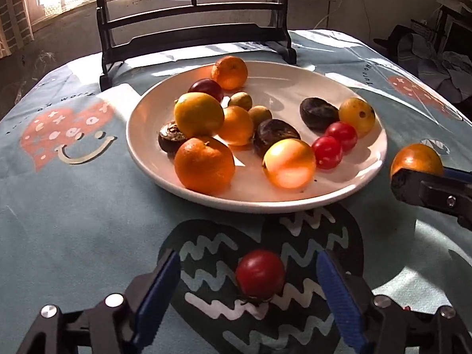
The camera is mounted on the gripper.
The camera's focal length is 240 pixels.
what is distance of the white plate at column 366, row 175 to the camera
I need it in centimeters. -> 16.4
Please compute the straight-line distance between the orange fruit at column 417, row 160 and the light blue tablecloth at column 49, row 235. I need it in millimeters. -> 272
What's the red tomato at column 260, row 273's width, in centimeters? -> 2.8
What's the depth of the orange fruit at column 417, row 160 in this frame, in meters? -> 0.112
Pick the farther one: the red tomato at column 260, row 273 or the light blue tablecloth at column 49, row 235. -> light blue tablecloth
